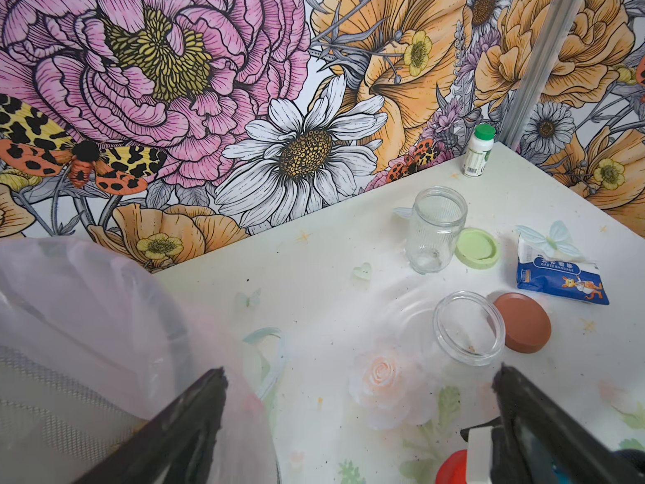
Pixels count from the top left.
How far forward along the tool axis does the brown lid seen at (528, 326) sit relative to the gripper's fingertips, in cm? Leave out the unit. 24.1
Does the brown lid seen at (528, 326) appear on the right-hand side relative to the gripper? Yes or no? Yes
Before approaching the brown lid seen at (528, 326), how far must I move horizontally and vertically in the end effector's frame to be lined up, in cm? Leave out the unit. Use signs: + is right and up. 24.1, -21.7
